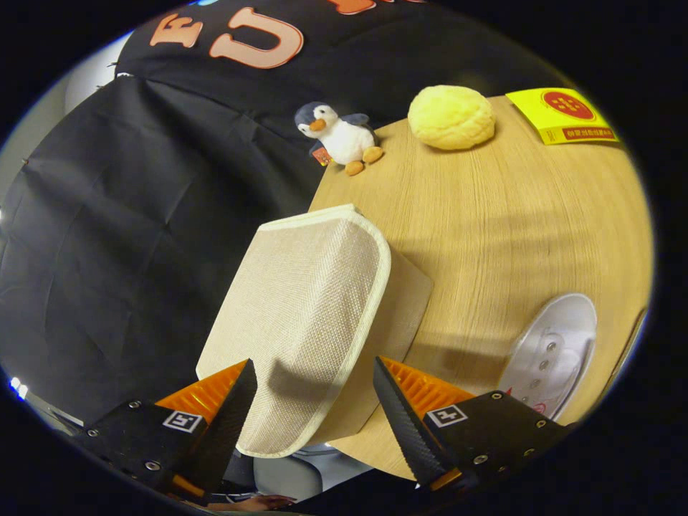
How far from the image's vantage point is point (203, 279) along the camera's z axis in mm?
717

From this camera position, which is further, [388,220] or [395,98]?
[395,98]

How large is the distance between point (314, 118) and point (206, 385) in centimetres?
55.1

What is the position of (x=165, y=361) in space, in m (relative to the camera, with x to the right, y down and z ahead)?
(-0.642, 0.438, 0.595)

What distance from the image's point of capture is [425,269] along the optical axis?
0.336m

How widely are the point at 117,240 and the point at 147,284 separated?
20.8 cm

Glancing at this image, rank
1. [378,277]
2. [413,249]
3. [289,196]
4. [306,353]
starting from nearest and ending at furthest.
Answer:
[306,353] < [378,277] < [413,249] < [289,196]

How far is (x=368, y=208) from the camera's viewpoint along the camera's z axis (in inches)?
18.87

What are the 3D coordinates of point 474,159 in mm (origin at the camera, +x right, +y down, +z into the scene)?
(236, -199, 336)

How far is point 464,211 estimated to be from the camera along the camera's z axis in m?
0.325

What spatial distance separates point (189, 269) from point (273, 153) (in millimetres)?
598

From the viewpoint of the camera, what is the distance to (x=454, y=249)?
0.315 metres

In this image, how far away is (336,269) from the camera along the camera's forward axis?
6.52 inches

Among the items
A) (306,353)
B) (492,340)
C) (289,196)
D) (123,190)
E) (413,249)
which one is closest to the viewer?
(306,353)

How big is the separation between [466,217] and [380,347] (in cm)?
24.7

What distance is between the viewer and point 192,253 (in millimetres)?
688

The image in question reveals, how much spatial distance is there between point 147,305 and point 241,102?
0.924m

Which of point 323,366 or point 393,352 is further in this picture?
point 393,352

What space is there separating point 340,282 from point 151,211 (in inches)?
31.01

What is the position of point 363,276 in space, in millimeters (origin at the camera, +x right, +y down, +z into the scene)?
(15, 15, 170)

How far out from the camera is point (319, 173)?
0.916 metres

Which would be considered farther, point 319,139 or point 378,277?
point 319,139

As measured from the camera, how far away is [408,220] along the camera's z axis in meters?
0.395
